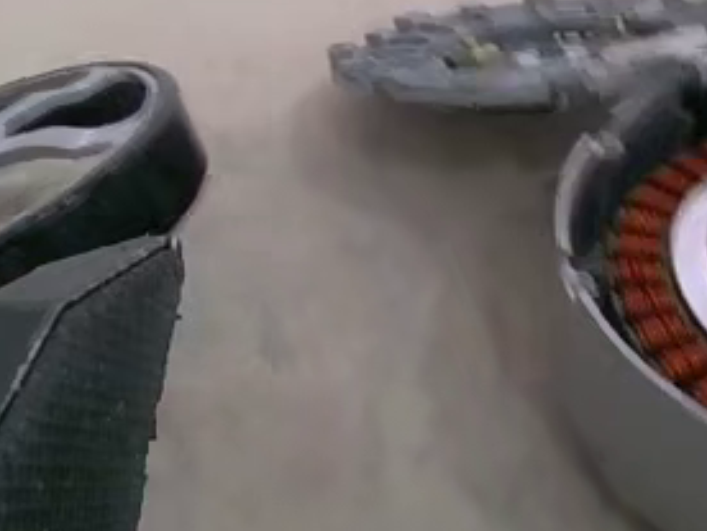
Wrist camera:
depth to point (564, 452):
15 centimeters
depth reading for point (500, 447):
15 centimeters
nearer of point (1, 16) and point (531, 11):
point (531, 11)
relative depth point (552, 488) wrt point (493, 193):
-5 centimeters
